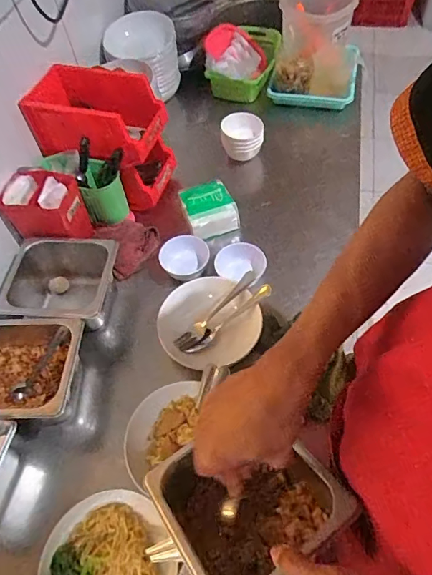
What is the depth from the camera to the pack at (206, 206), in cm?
89.1
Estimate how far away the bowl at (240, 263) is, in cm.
82.4
